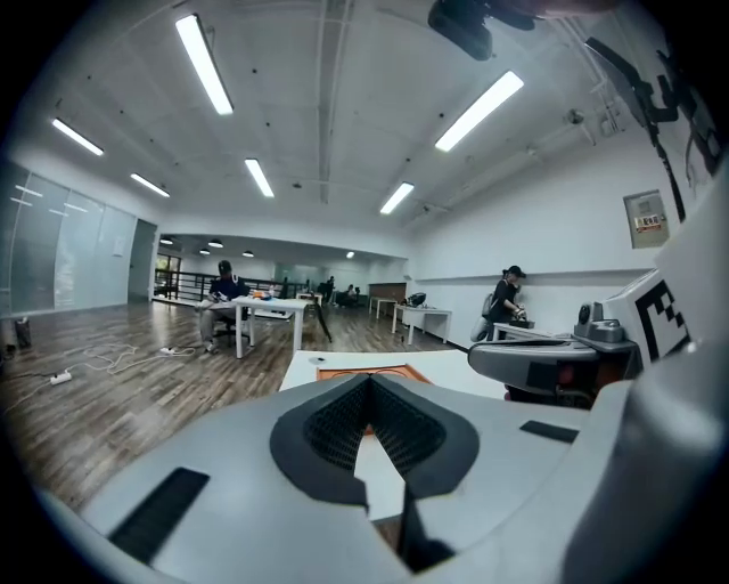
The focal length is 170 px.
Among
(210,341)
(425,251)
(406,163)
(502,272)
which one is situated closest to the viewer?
(210,341)

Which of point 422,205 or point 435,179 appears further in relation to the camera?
point 422,205

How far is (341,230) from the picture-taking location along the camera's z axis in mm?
4519

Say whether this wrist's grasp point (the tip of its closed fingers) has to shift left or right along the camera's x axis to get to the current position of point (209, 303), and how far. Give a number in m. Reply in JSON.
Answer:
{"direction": "left", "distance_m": 2.006}

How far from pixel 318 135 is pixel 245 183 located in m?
2.739

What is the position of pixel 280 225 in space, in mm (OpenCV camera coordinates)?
(-2283, -1694, 4112)

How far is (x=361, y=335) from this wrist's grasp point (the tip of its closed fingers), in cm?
365.1

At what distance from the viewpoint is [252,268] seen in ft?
17.466

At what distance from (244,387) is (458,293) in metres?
3.737

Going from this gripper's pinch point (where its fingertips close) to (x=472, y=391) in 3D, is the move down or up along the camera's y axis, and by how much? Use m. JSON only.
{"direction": "down", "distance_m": 0.253}

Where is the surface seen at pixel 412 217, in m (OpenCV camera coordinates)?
(1.244, -1.987, 4.455)

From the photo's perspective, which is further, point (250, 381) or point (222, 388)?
point (250, 381)

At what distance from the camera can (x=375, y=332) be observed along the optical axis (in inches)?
158.91

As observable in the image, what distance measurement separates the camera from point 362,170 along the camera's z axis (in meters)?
3.044

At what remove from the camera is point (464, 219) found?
3.108 m

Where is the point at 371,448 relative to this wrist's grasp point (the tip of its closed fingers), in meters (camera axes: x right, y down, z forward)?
(0.000, 0.235, 0.136)

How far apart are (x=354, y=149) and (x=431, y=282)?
133.07 inches

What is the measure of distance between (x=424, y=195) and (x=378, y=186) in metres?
1.044

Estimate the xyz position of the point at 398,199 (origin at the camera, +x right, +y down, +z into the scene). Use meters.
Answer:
(0.567, -1.684, 2.968)

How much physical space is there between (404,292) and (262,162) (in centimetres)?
518.4

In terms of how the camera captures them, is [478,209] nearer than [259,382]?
No

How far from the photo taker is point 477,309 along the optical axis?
281.4 cm

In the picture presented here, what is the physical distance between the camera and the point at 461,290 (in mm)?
3231

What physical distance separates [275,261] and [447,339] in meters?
5.705

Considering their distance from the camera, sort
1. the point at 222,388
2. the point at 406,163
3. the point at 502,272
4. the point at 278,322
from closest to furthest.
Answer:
the point at 222,388
the point at 502,272
the point at 406,163
the point at 278,322

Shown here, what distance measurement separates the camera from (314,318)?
4.749m

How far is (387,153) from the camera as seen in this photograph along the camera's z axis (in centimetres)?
250.7
